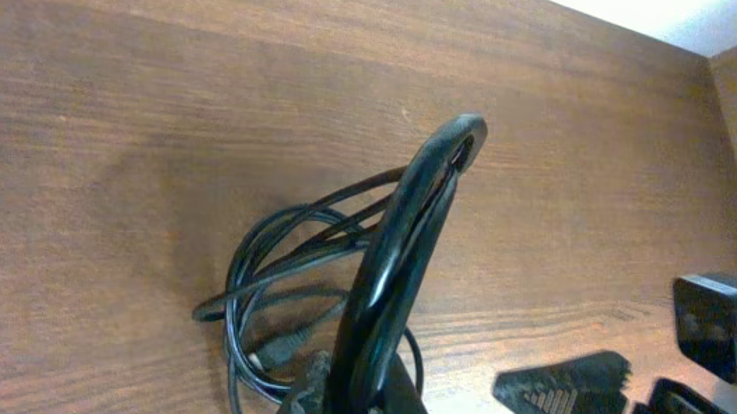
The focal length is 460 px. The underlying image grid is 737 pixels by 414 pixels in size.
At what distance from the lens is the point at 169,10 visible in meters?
0.343

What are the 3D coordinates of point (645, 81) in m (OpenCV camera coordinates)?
(0.423, -0.191, 0.696)

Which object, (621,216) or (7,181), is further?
(621,216)

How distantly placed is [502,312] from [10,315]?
382 mm

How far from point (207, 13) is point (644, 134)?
23.78 inches

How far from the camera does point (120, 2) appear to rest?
0.326 metres

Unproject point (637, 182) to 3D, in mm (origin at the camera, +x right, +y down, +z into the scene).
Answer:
(363, -33, 615)

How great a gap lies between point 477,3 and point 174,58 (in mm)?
358

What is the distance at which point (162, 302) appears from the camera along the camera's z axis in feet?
0.956

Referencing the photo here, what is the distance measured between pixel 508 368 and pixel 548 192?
205 millimetres

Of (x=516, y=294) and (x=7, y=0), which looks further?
(x=516, y=294)

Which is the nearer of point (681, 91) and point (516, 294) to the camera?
point (516, 294)

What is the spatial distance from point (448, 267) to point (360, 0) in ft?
0.882

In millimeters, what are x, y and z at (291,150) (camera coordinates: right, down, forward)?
(-62, -45, 366)

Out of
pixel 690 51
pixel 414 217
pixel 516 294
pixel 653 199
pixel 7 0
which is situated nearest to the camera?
pixel 414 217

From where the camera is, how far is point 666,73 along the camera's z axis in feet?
2.426

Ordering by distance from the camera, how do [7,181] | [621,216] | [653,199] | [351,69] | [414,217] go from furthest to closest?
[653,199] > [621,216] > [351,69] > [7,181] > [414,217]

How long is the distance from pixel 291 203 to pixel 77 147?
147 mm

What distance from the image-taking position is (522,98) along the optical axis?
0.532 metres

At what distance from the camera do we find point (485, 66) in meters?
0.513

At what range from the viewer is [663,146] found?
0.676 meters

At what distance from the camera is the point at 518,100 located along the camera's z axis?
0.528 meters

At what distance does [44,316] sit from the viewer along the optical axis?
10.16 inches
